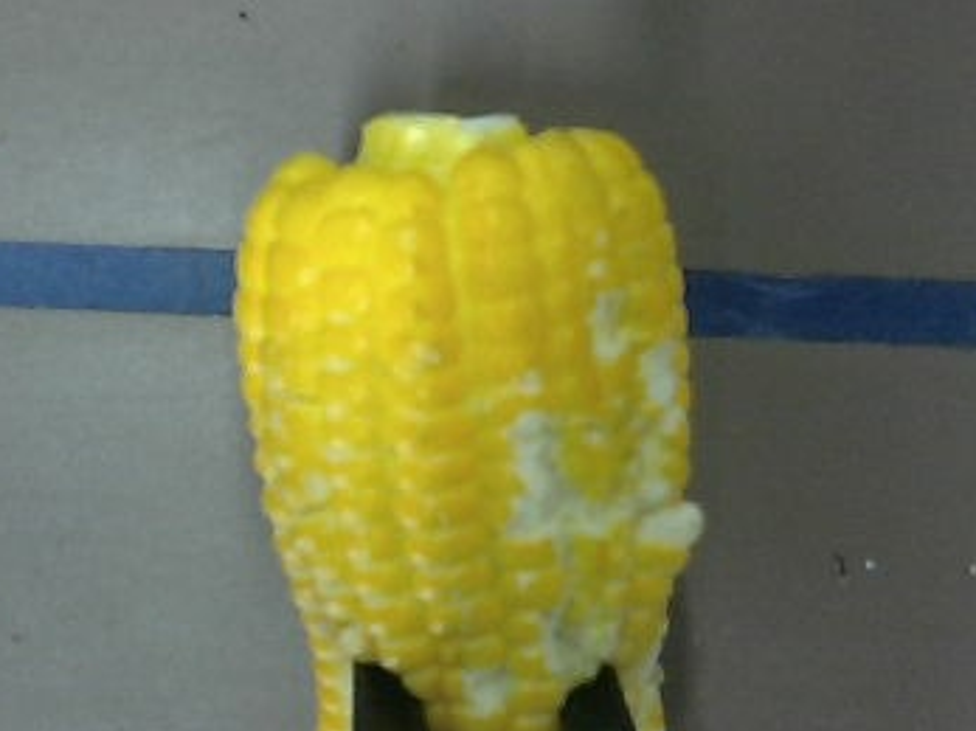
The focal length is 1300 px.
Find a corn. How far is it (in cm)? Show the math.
Location: (462, 299)
Edge pixels: (275, 541), (696, 510)
Apparent size = √((696 - 275)² + (541 - 510)²) = 422 px
True size ≈ 4.8 cm
Distance from the camera = focal length × true size / apparent size = 1300 × 4.8 / 422 = 14.8 cm
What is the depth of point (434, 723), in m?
0.141
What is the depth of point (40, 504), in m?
0.200
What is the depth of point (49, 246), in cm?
19.4
